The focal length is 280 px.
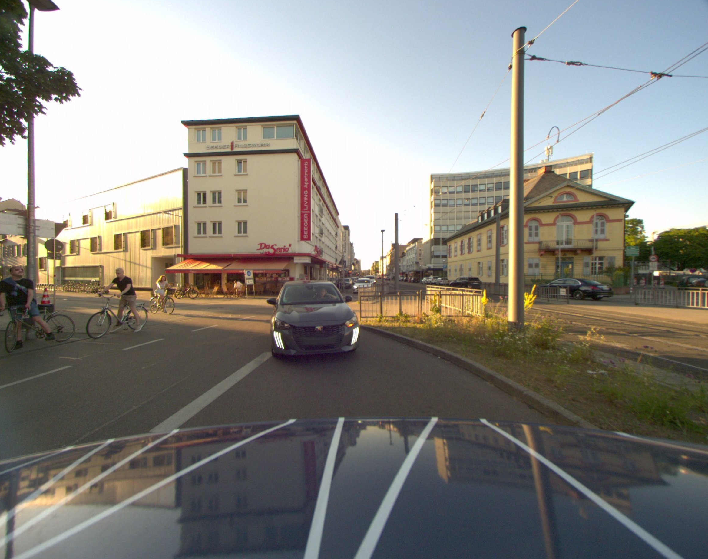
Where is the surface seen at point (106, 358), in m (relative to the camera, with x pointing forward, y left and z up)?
(5.66, 5.36, -1.70)

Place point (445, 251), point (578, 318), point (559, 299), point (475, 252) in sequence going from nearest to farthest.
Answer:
point (578, 318) < point (559, 299) < point (475, 252) < point (445, 251)

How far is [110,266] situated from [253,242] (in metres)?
20.5

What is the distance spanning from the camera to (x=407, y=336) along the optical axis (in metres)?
7.04

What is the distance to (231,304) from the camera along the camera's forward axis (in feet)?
54.8

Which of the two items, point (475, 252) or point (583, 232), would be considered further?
point (475, 252)

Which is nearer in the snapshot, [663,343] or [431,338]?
[431,338]

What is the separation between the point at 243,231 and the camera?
24.9 meters

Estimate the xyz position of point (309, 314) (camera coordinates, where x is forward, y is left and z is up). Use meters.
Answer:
(5.36, 0.90, -0.70)

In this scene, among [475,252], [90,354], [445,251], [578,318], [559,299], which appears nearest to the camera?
[90,354]

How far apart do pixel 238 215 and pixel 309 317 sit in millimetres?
22810

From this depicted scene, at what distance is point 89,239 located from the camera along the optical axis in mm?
33253

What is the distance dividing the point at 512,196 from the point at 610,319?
8.33 m

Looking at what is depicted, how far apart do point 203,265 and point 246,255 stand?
3850 mm

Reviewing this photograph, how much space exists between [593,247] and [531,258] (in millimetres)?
5362

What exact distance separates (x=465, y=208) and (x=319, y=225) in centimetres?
4536

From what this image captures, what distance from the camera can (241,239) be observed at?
24.8 m

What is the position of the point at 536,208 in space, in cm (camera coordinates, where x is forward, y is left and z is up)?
(3100, -1961, 765)

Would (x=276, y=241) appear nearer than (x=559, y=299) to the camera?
No

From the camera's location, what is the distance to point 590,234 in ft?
98.1

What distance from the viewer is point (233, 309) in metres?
13.9

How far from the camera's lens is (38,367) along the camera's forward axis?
5.13m

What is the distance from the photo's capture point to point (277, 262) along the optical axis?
2328 centimetres
